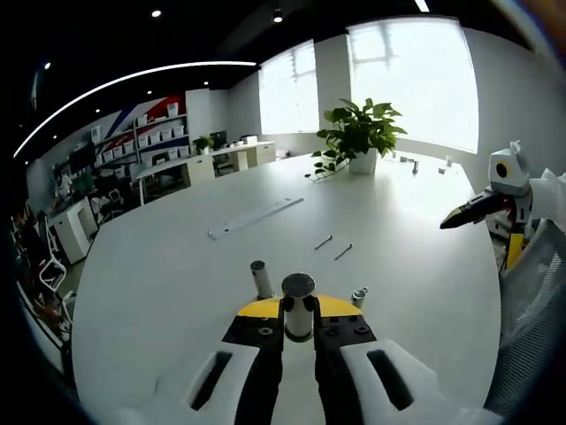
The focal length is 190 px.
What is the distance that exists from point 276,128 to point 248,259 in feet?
13.192

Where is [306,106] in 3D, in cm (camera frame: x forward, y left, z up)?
(302.7, -21.6, 201.7)

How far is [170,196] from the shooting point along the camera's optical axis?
2.510 feet

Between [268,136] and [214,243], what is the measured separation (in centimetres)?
415.6

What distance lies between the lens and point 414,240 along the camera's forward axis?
343mm

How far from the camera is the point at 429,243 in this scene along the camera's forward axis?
0.325 metres

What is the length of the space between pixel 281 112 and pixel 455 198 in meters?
3.777

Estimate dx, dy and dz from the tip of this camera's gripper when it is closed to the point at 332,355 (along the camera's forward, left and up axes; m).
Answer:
(-0.061, -0.010, 0.007)

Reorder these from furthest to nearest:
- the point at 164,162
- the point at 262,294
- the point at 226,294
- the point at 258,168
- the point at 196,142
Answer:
the point at 164,162, the point at 196,142, the point at 258,168, the point at 226,294, the point at 262,294

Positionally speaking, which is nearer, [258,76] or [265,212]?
[265,212]

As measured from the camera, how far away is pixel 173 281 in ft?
0.916

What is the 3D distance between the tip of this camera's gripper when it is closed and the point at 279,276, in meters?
0.184

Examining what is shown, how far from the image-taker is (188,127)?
426.6 cm

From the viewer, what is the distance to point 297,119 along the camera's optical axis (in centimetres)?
328.3

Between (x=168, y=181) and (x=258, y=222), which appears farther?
(x=168, y=181)

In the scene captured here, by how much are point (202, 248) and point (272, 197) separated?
12.12 inches

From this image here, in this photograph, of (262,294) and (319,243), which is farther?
(319,243)

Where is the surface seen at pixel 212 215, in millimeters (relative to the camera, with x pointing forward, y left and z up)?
(522, 243, 4)

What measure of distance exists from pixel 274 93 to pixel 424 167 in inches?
143.47

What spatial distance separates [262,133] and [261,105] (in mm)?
695

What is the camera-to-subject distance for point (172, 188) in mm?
3604

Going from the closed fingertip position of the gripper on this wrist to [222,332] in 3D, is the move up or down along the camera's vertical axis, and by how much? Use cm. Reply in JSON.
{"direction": "down", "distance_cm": 9.1}

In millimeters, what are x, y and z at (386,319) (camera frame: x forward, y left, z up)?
(199, -120, -134)

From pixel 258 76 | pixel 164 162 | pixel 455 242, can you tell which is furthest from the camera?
pixel 164 162

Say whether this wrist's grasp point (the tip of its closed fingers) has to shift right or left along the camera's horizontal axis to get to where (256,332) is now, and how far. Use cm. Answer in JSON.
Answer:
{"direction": "left", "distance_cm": 2.1}

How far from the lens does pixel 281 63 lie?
9.787 ft

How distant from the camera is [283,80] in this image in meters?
3.142
